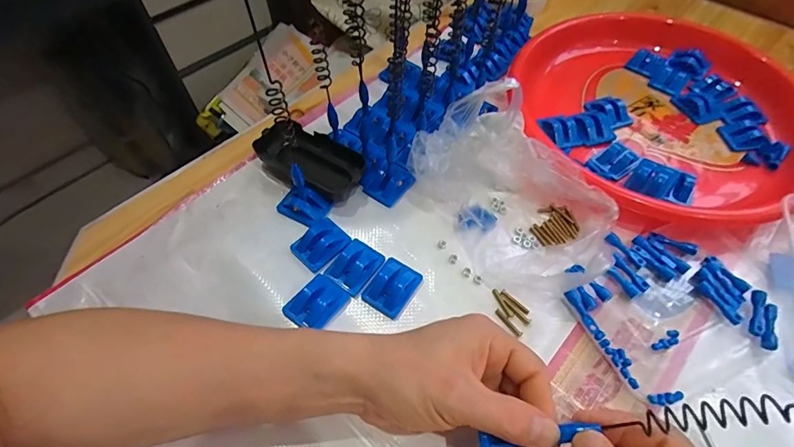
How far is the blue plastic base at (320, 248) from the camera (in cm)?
35.2
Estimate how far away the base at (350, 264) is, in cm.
34.2
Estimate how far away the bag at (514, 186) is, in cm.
34.9
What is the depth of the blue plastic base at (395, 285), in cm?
33.3
